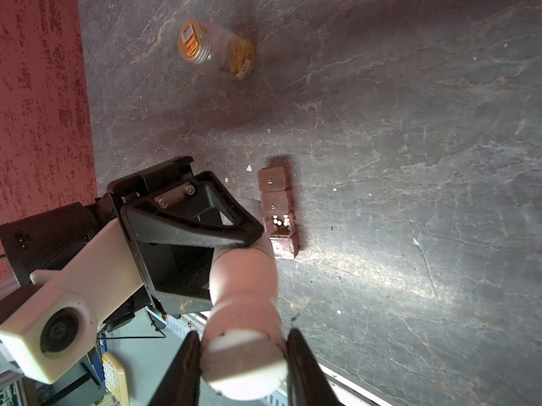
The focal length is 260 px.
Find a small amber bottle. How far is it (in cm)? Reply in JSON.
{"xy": [208, 44], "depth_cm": 28.1}
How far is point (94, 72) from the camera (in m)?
0.609
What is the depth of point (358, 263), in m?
0.304
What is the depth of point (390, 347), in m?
0.297
